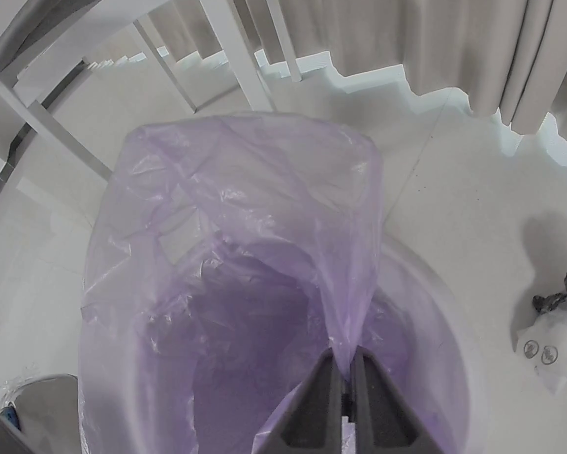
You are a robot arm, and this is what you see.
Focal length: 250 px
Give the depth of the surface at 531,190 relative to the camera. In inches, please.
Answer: 12.3 inches
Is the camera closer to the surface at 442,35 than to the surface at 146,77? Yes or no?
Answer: Yes
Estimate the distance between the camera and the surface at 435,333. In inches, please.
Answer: 4.9 inches
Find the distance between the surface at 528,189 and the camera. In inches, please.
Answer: 12.4 inches
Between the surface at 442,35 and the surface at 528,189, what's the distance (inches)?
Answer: 13.2 inches
